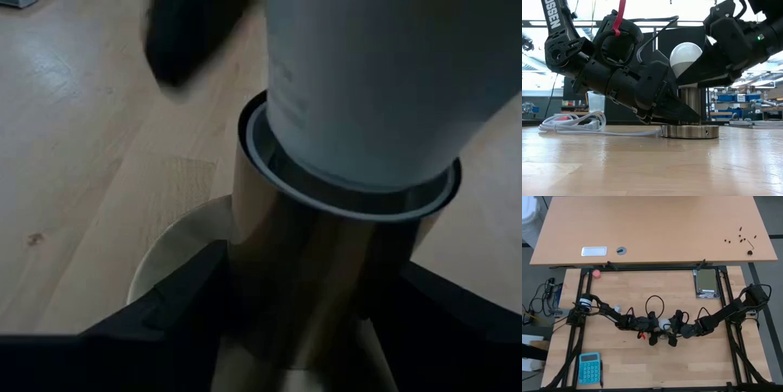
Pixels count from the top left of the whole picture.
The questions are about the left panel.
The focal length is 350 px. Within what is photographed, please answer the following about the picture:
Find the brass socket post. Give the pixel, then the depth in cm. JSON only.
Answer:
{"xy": [314, 272], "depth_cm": 6.9}

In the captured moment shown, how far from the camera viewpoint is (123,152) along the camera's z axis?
0.170 meters

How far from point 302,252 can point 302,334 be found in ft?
0.101

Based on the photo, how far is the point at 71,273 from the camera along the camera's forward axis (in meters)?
0.123

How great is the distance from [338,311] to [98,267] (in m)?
0.090

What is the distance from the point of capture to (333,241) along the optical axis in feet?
0.203

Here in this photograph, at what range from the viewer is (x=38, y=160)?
0.158 meters

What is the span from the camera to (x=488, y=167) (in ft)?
0.675

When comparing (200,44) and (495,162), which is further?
(495,162)

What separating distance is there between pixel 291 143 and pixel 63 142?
146 mm

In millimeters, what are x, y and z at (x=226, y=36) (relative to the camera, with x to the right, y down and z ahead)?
(-7, -34, 75)

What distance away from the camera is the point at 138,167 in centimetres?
16.4

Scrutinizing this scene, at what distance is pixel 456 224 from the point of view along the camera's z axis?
0.167 m

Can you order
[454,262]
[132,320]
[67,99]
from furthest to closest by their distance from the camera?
[67,99]
[454,262]
[132,320]

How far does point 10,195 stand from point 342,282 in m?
0.140

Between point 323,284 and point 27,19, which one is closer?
point 323,284

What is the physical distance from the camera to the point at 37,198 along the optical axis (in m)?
0.143

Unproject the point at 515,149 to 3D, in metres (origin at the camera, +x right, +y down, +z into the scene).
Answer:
(0.164, -0.030, 0.224)
